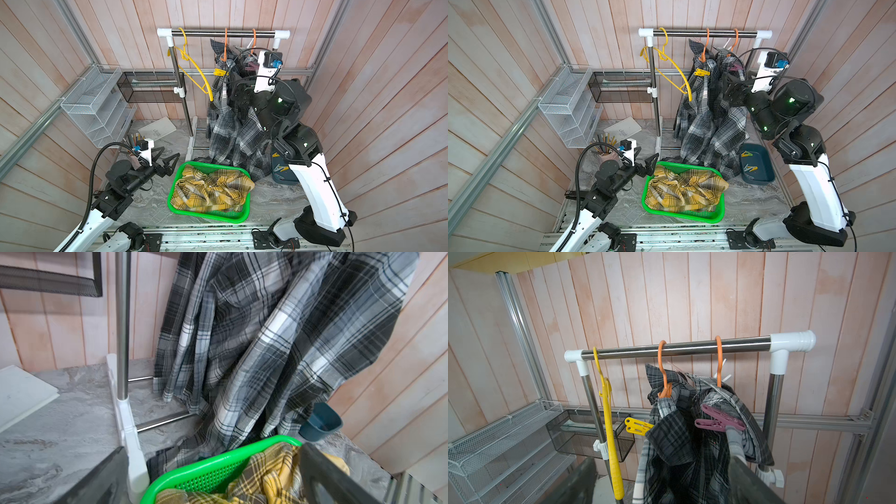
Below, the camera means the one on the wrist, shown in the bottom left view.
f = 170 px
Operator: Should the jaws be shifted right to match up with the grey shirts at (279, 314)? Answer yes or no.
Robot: yes
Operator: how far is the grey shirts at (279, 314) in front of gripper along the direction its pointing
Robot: roughly 19 centimetres
